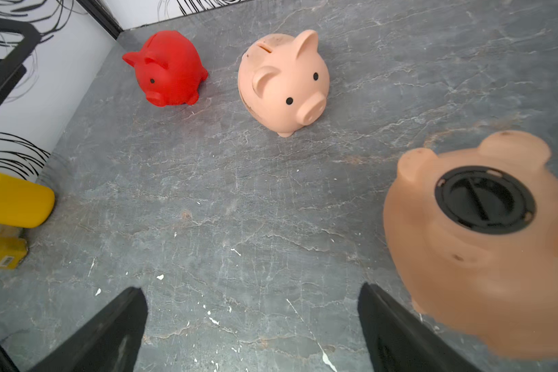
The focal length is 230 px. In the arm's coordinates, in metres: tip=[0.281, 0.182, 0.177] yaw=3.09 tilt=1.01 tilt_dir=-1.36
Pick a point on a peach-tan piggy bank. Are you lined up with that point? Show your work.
Peach-tan piggy bank: pixel (282, 72)
Spot straight below the gripper: (322, 299)
Offset right in the image ≈ 0.000 m
Offset up in the image ≈ 0.193 m
Image right, in the arm's axes = (cos(yaw), sin(yaw)) = (cos(3.09), sin(3.09)) = (-0.999, 0.052)
Image up, in the arm's axes = (-sin(yaw), cos(yaw)) = (-0.052, -0.999)
Move = offset right * image right + offset up * image up = 0.000 * (-0.999, 0.052) + 0.193 * (-0.052, -0.999) = (-0.010, -0.193) m
Goal = tip + move = (0.281, 0.182) + (-0.010, -0.193) = (0.271, -0.011) m
Distance to move = sqrt((-0.010)^2 + (-0.193)^2) = 0.193 m
Lined up (within 0.02 m)? 0.193 >= 0.02, so no
